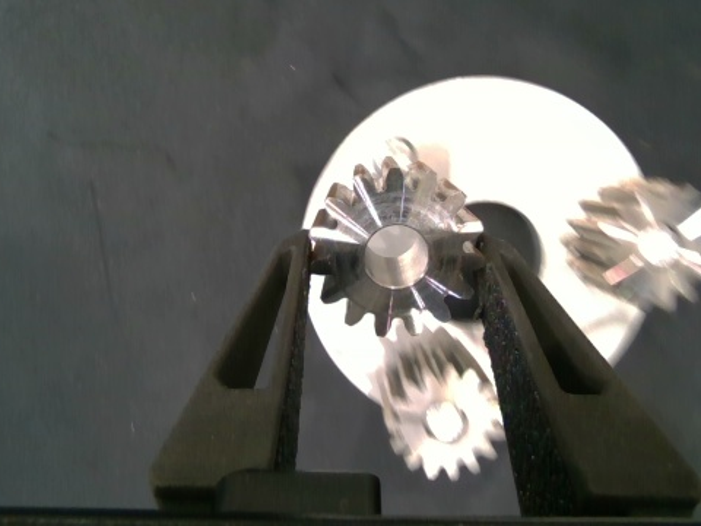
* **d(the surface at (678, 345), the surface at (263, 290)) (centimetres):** 19
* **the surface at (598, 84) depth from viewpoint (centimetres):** 18
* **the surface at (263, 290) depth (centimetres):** 10
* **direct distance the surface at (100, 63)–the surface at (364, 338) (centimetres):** 14
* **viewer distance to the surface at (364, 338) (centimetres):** 19
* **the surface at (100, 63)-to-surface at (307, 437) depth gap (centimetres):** 3
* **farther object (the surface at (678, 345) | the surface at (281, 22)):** surface at (678, 345)
